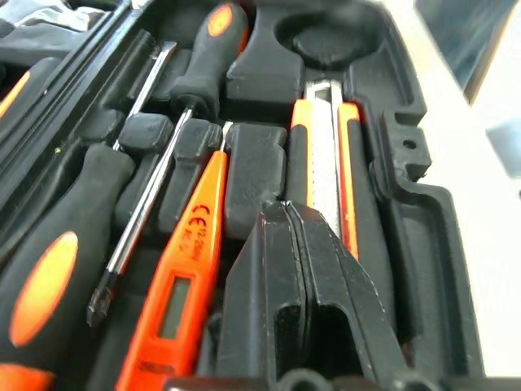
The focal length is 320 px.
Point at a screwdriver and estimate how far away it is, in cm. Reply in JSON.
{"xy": [161, 353], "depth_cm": 8.1}
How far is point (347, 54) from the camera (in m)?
0.172
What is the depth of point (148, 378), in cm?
7.8
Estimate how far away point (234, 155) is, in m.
0.123
